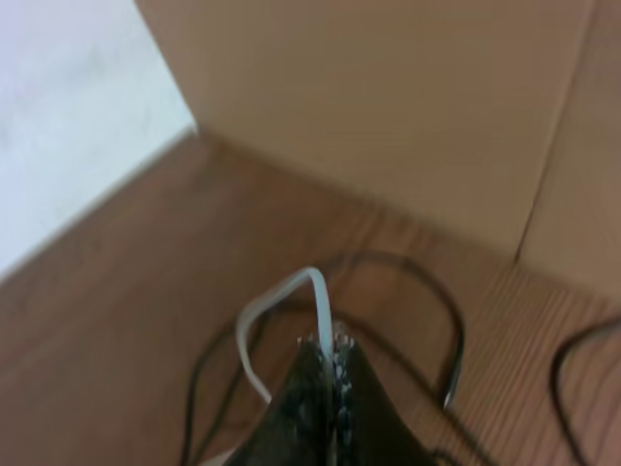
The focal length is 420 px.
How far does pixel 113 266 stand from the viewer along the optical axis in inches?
16.34

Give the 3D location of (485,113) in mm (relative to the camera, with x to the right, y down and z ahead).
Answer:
(110, -75, 258)

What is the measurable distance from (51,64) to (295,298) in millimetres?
312

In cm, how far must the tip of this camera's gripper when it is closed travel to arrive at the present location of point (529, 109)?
21.6

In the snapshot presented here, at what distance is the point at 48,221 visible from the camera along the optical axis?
44.7cm

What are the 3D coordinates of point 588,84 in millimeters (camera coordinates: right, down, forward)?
(142, -76, 208)

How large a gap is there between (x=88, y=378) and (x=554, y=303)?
14.46 inches

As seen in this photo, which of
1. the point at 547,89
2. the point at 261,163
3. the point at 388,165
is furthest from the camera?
the point at 261,163

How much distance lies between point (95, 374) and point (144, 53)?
32.7 centimetres

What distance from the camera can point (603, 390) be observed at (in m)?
0.262

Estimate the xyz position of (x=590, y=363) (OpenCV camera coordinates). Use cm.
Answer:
(18.8, 8.7, 27.4)

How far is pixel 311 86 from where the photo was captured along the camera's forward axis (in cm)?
34.2

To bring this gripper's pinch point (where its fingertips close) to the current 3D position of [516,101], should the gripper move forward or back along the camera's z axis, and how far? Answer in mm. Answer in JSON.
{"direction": "forward", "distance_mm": 144}

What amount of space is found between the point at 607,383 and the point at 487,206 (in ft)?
0.460

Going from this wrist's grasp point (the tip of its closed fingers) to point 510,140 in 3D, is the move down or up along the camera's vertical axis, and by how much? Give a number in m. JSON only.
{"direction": "up", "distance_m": 0.093}

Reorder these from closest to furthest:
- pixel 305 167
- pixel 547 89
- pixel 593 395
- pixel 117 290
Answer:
pixel 547 89 → pixel 593 395 → pixel 117 290 → pixel 305 167

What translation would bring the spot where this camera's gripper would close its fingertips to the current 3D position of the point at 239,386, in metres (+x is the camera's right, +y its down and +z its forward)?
(-0.055, 0.079, 0.218)

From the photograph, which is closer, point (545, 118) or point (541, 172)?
point (545, 118)

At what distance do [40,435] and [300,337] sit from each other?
20.8cm

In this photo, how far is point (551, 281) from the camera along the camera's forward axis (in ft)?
1.039

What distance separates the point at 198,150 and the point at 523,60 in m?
0.381

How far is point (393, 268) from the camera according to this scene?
353 mm

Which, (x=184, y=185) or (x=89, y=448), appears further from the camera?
(x=184, y=185)

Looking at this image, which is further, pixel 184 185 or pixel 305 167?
pixel 184 185

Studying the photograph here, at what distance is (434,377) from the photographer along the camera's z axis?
0.290m

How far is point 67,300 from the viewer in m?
0.398

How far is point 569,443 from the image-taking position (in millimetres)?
248
